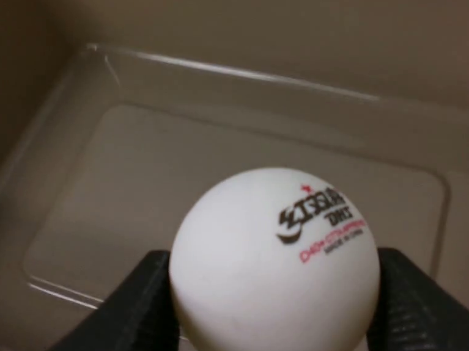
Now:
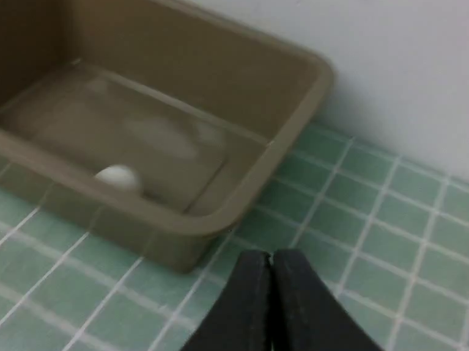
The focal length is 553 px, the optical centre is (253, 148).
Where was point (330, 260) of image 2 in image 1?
out of view
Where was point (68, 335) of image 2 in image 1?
out of view
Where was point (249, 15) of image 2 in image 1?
out of view
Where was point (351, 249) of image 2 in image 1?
out of view
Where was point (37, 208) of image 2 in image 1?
out of view
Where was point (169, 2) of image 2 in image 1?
out of view
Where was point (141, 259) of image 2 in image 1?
out of view
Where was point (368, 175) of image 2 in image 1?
out of view
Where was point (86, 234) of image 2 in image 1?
out of view
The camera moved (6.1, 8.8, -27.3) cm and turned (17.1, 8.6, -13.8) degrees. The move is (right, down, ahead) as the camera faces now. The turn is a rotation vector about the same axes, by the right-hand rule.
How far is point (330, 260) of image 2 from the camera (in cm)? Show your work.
In image 1: out of view, so can't triangulate
Estimated depth ≈ 45.8 cm
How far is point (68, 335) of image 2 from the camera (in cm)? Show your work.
In image 1: out of view, so can't triangulate
Estimated depth ≈ 38.5 cm
